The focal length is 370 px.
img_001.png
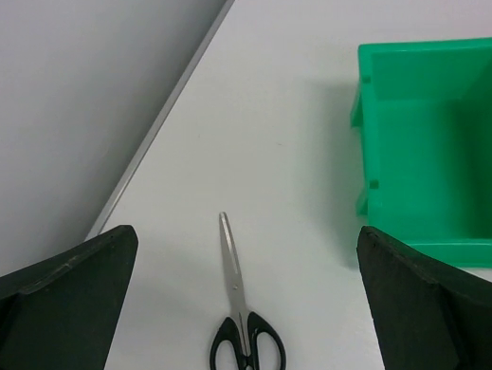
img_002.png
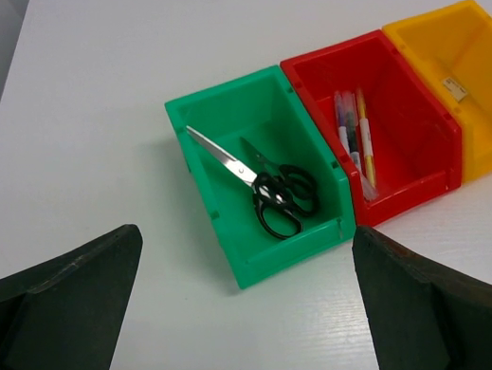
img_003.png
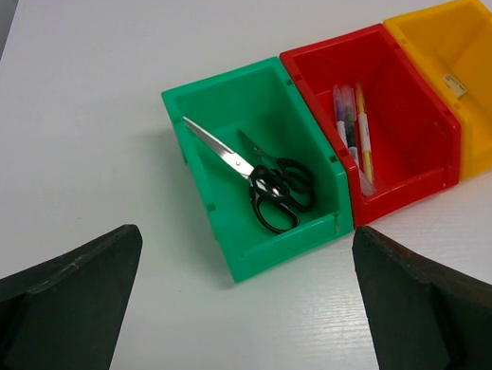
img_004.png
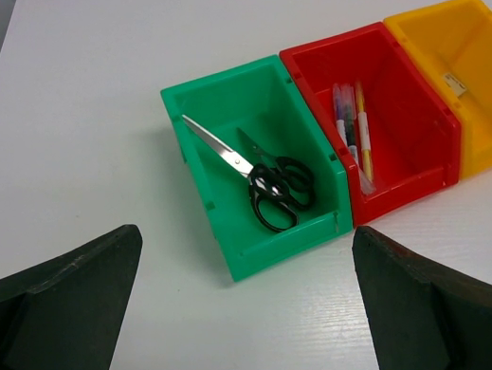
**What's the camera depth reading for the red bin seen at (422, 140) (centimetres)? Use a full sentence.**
The camera is separated from the red bin seen at (422, 140) by 35.3cm.

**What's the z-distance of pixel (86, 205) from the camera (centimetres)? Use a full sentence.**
Seen from the camera, pixel (86, 205) lies at a depth of 36.8cm.

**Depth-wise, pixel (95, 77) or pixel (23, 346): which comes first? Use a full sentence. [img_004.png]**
Pixel (95, 77) and pixel (23, 346) differ in depth, and the closer of them is pixel (23, 346).

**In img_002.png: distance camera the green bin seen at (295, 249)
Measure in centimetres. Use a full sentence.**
Along the camera's viewing axis, the green bin seen at (295, 249) is 31.5cm out.

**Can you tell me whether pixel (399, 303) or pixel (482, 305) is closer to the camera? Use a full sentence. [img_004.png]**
Of pixel (399, 303) and pixel (482, 305), the one in front from the camera's view is pixel (482, 305).

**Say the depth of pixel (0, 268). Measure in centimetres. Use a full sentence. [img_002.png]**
Relative to the camera, pixel (0, 268) sits at a depth of 35.6cm.

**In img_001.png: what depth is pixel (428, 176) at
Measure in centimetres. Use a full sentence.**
The z-distance from the camera to pixel (428, 176) is 33.0cm.

